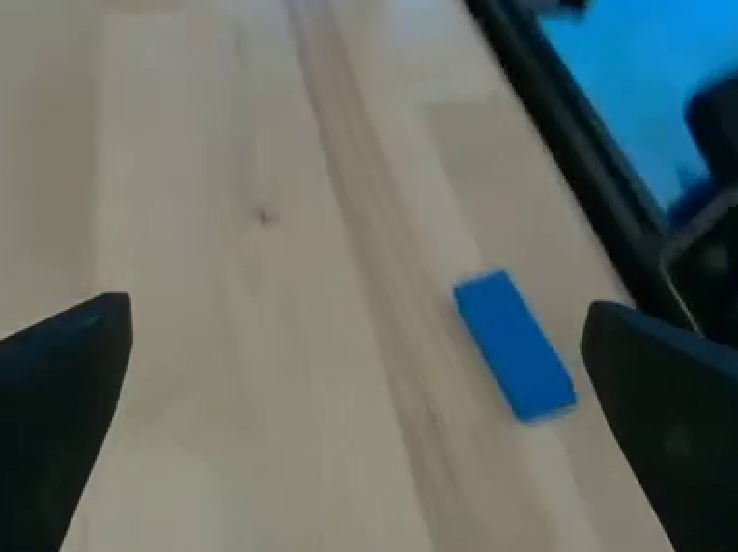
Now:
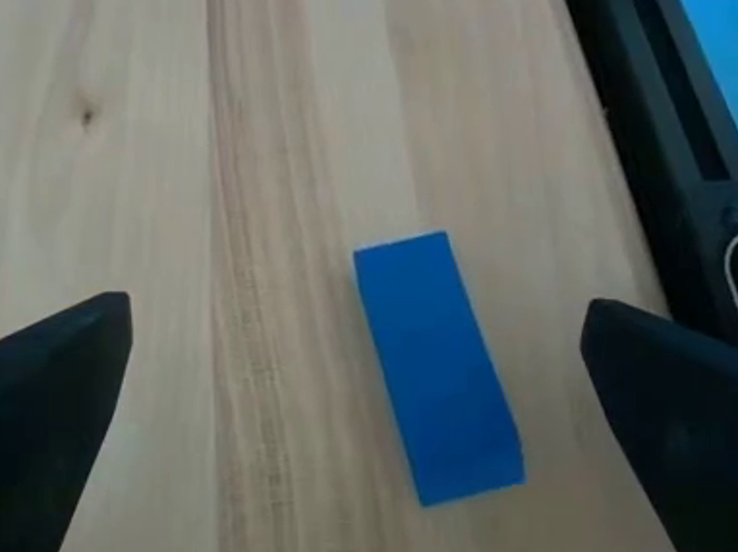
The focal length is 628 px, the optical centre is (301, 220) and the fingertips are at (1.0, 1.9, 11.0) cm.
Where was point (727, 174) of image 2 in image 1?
[655, 229]
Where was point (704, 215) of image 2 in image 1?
[647, 252]
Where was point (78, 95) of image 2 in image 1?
[254, 207]
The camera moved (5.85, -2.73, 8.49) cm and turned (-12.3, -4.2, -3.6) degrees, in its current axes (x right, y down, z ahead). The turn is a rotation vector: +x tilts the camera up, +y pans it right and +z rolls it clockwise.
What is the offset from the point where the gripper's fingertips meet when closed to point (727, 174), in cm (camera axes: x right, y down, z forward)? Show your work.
In image 1: (655, 229)
Lens distortion: small
Without the rotation = (655, 229) rotated by (12.3, 4.2, 3.6) degrees = (728, 115)
Disparity in y = 115 - 174 = -59 px
Pixels from centre = 115 - 220 = -105 px
Depth = (focal length · move down - pixels from centre · move ahead) / disparity = (628 · (-2.73) - (-105) · 8.49) / (-59) = (-1714.44 - (-891.45)) / (-59) = -822.99 / (-59) = 13.9 cm
Right of the camera ≈ 9.6 cm
Down from the camera ≈ -1.0 cm
Offset = (right, down, depth) - fingertips = (9.6, -1.0, 13.9) - (1.0, 1.9, 11.0) = (8.6, -2.9, 2.9) cm
Between the fingers? no
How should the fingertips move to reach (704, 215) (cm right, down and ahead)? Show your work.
In image 1: (647, 252)
Lens distortion: small
Without the rotation = (647, 252) rotated by (12.3, 4.2, 3.6) degrees = (715, 139)
Disparity in y = 139 - 215 = -76 px
Pixels from centre = 139 - 220 = -81 px
Depth = (focal length · move down - pixels from centre · move ahead) / disparity = (628 · (-2.73) - (-81) · 8.49) / (-76) = (-1714.44 - (-687.69)) / (-76) = -1026.75 / (-76) = 13.5 cm
Right of the camera = (x - centre x) · depth / focal length = (704 - 301) · 13.5 / 628 = 8.7 cm
Down from the camera = (y - centre y) · depth / focal length = (215 - 220) · 13.5 / 628 = -0.1 cm
Offset = (right, down, depth) - fingertips = (8.7, -0.1, 13.5) - (1.0, 1.9, 11.0) = (7.7, -2.0, 2.5) cm
Between the fingers? no
